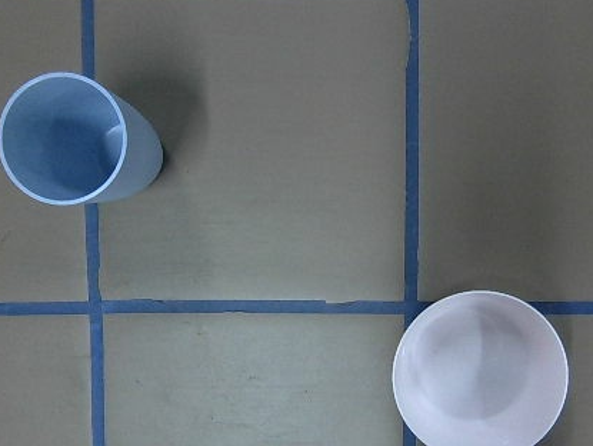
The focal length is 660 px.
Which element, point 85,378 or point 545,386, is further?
point 85,378

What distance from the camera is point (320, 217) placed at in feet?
1.61

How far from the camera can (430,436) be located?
1.483 feet

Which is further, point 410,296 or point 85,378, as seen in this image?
point 85,378

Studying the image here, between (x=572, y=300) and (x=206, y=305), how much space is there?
0.894ft

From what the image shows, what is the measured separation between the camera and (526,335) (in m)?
0.46

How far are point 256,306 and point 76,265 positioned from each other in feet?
0.46

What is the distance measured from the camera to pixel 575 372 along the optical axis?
1.538ft

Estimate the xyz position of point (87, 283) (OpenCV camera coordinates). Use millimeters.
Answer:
(-158, 47, 516)

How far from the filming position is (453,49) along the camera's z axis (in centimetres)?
47.8

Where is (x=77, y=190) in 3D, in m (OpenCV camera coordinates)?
(-0.152, -0.022, 0.480)

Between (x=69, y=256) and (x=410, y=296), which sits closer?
(x=410, y=296)

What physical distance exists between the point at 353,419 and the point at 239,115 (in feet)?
0.80

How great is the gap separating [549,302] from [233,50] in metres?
0.30

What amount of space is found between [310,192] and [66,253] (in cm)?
19.2

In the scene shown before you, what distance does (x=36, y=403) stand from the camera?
523 millimetres

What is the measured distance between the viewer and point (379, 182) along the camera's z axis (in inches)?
19.14

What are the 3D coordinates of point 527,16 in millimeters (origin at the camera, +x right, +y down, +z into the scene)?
(166, -148, 471)

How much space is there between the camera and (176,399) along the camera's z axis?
1.668 feet

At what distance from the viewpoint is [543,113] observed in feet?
1.54

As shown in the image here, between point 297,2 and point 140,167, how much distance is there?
166mm
